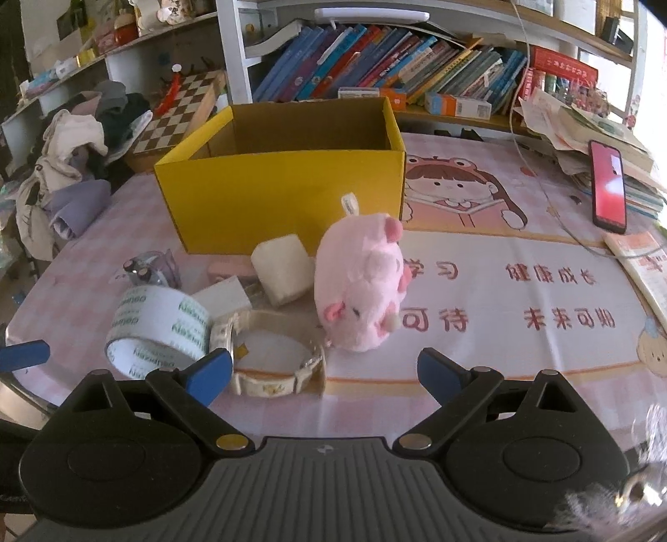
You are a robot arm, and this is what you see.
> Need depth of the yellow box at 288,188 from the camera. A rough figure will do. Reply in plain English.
The distance from the camera to the yellow box at 288,188 is 27 cm.
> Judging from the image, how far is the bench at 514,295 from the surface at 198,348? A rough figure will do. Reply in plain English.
From the bench at 514,295 to the surface at 198,348 it is 29 cm.
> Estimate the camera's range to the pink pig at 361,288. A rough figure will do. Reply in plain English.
The pink pig at 361,288 is at a depth of 22 cm.
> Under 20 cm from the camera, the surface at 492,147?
no
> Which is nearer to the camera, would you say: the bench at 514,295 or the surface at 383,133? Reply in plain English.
Of the bench at 514,295 and the surface at 383,133, nearest the camera position is the bench at 514,295.
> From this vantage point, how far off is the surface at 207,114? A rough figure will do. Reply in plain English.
The surface at 207,114 appears at a camera distance of 57 cm.
